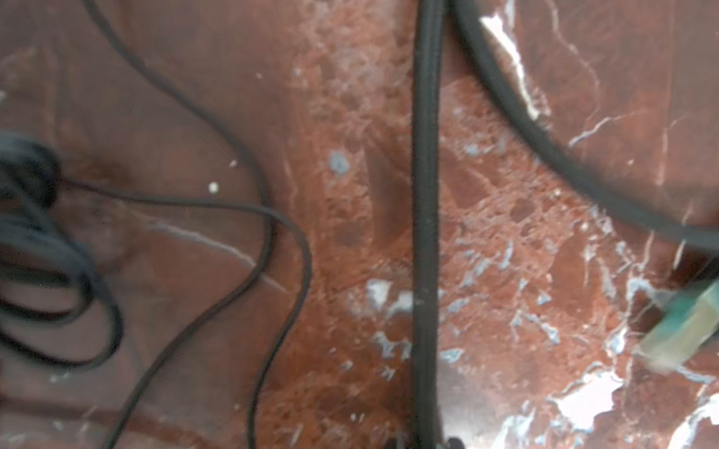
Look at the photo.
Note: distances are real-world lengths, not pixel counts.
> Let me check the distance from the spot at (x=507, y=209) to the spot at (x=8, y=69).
A string stretched from the spot at (x=507, y=209) to the spot at (x=8, y=69) would measure 10.6 centimetres.
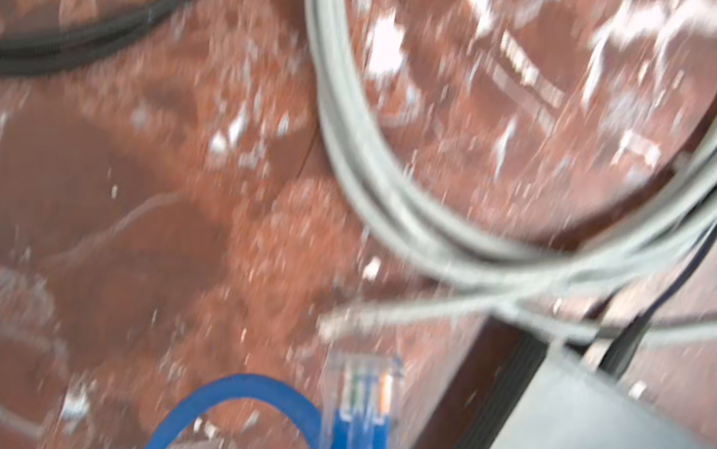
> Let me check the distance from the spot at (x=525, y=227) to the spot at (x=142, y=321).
A string stretched from the spot at (x=525, y=227) to the spot at (x=142, y=321) would measure 15.1 centimetres.
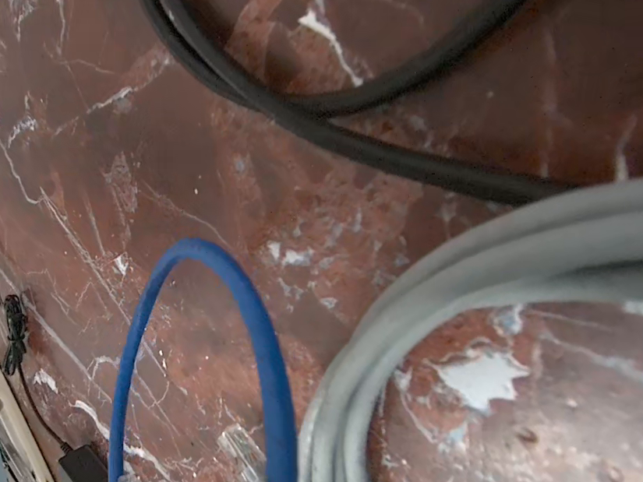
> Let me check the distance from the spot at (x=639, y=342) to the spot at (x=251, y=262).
A string stretched from the spot at (x=639, y=342) to the spot at (x=251, y=262) would measure 10.9 centimetres.
